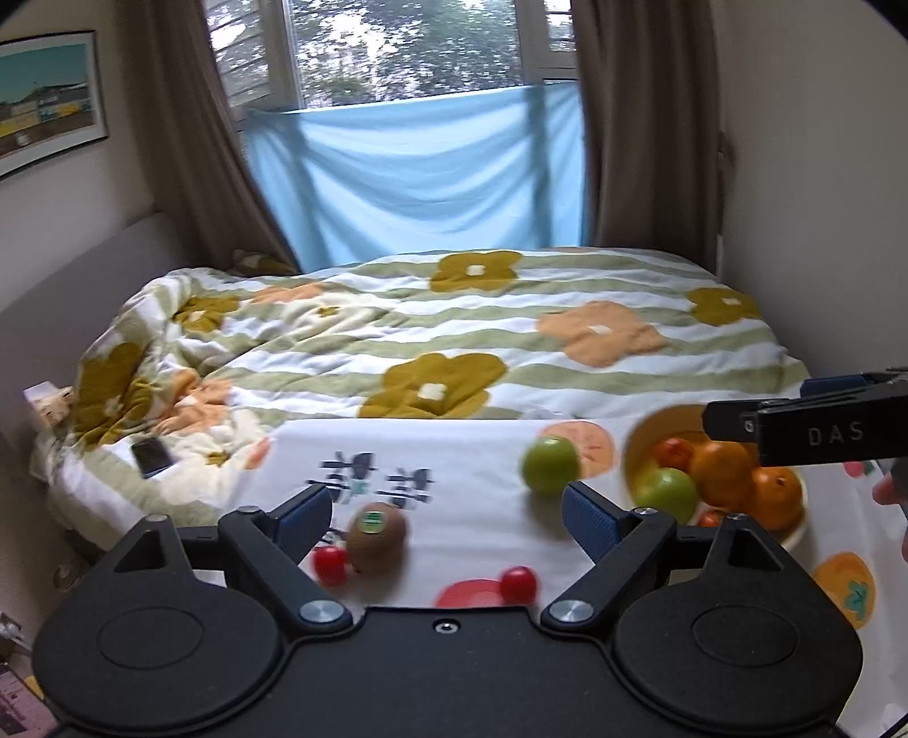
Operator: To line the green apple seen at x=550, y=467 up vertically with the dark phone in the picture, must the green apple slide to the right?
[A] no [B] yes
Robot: [A] no
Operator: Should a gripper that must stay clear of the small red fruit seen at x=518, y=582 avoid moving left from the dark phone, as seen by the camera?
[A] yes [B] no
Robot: [B] no
